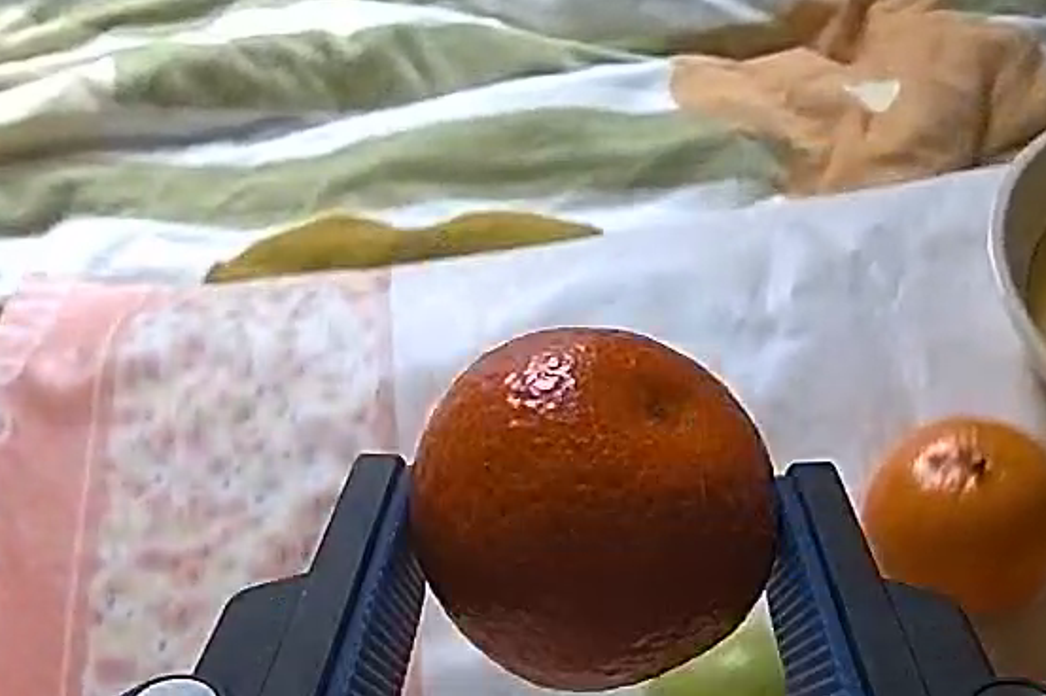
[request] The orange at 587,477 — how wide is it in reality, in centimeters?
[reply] About 3.4 cm.
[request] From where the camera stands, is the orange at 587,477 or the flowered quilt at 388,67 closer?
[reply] Going with the orange.
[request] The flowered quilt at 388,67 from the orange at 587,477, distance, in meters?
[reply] Somewhere around 0.782 m.
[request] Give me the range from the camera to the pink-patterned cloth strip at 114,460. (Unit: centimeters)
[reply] Maybe 38.1 cm.
